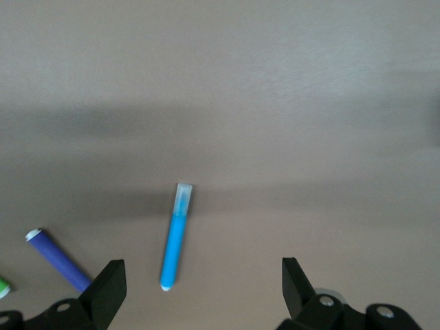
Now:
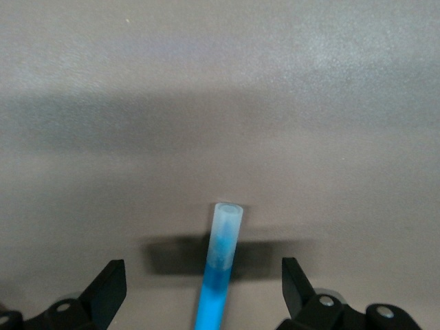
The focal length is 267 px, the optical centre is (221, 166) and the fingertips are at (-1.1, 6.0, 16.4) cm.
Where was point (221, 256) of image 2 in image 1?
[181, 210]
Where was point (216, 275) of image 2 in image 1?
[178, 219]
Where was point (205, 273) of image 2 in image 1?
[173, 218]
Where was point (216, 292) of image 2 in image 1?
[178, 227]
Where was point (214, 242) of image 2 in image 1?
[177, 203]
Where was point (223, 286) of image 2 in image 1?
[182, 224]
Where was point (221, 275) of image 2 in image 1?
[181, 219]
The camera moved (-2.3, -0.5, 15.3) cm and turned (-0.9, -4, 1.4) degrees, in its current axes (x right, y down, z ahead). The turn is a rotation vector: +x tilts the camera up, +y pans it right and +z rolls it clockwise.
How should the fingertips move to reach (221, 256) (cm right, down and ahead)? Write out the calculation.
In image 1: (181, 210)
Lens distortion: small
Without the rotation = (181, 210) rotated by (0.9, 4, -1.4) degrees = (201, 206)
Disparity in y = 206 − 256 = -50 px
Pixels from centre = 206 − 166 = 40 px
Depth = (focal length × move down − pixels from centre × move ahead) / disparity = (267 × (-0.5) − 40 × 15.3) / (-50) = (-133.5 − 612) / (-50) = -745.5 / (-50) = 14.9 cm
Right of the camera = (x − centre x) × depth / focal length = (221 − 221) × 14.9 / 267 = 0.0 cm
Down from the camera = (y − centre y) × depth / focal length = (256 − 166) × 14.9 / 267 = 5.0 cm
From the fingertips = (right, down, depth) − fingertips = (0.0, 5.0, 14.9) − (-1.1, 6.0, 16.4) = (1.1, -1.0, -1.5) cm
Between the fingers? maybe
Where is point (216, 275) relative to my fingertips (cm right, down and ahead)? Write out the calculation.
In image 1: (178, 219)
Lens distortion: small
Without the rotation = (178, 219) rotated by (0.9, 4, -1.4) degrees = (198, 215)
Disparity in y = 215 − 275 = -60 px
Pixels from centre = 215 − 166 = 49 px
Depth = (focal length × move down − pixels from centre × move ahead) / disparity = (267 × (-0.5) − 49 × 15.3) / (-60) = (-133.5 − 749.7) / (-60) = -883.2 / (-60) = 14.7 cm
Right of the camera = (x − centre x) × depth / focal length = (216 − 221) × 14.7 / 267 = -0.3 cm
Down from the camera = (y − centre y) × depth / focal length = (275 − 166) × 14.7 / 267 = 6.0 cm
From the fingertips = (right, down, depth) − fingertips = (-0.3, 6.0, 14.7) − (-1.1, 6.0, 16.4) = (0.8, 0.0, -1.7) cm
Between the fingers? yes
